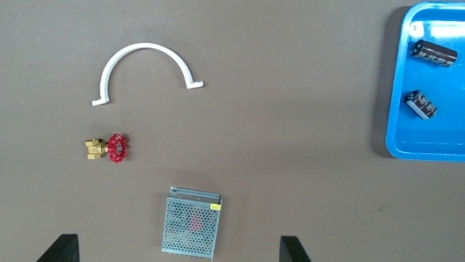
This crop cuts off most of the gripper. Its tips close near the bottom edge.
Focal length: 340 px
Straight-line range from the fingertips to the white curved clamp at pixel (191,84): 446 mm.
